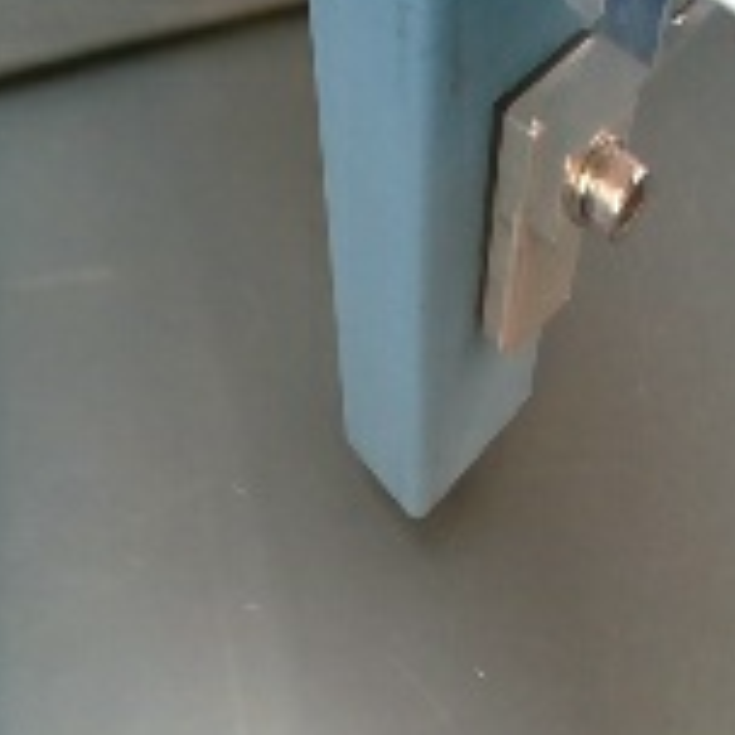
### Depth reading at the surface at (689, 84)? I need it in millimeters.
259

### If I'm looking through this camera, how far away is the grey counter at (626, 693)? I need it in millimeters.
168

### Give the depth of the surface at (113, 384) relative to the camera. I need it in millimeters.
211

### I'd like the distance from the camera to the surface at (302, 432). I need it in millimeters.
202

### How far does the surface at (70, 534) lie from the point of view of this shot? I need it in millimeters.
191

